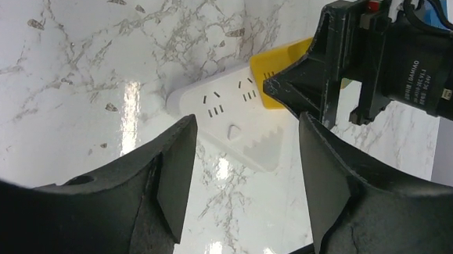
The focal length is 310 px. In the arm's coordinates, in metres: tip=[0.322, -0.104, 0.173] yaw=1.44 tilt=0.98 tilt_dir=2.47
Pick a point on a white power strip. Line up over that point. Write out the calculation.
White power strip: at (234, 120)
Going straight down, the gripper lands at: (138, 92)
Offset right in the picture ≈ 0.081 m
Offset up in the picture ≈ -0.031 m
Picture right, in the arm's axes = (cos(yaw), sin(yaw)) = (cos(1.44), sin(1.44)) = (0.130, 0.991)
Picture up, in the arm's axes = (-sin(yaw), cos(yaw)) = (-0.991, 0.130)
Move = offset right × picture right + offset up × picture up = 0.081 × (0.130, 0.991) + (-0.031) × (-0.991, 0.130) = (0.041, 0.076) m
Goal = tip + move = (0.322, -0.104) + (0.041, 0.076) = (0.363, -0.028) m
Length of the move = √(0.041² + 0.076²) = 0.086 m
Lined up already (within 0.02 m)? 0.086 ≥ 0.02, so no
